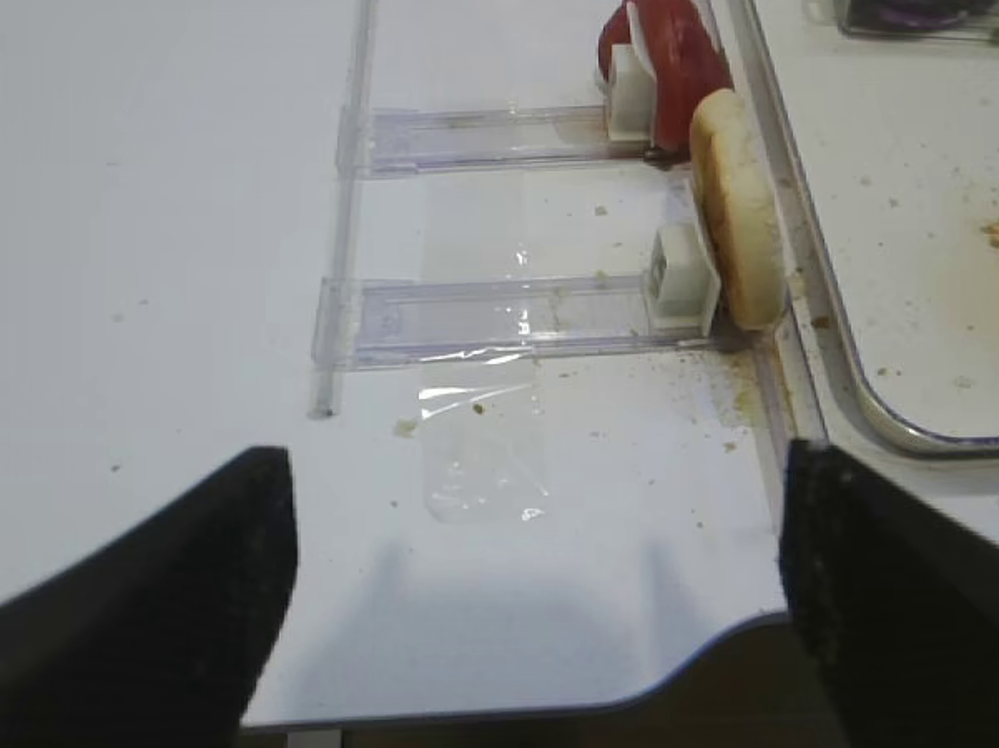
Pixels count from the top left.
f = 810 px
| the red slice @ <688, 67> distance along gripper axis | 24.2 cm |
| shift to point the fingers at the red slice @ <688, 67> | Right 6.5 cm and up 4.1 cm |
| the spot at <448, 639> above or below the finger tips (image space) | Below |
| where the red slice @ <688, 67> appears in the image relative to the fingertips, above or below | Above |
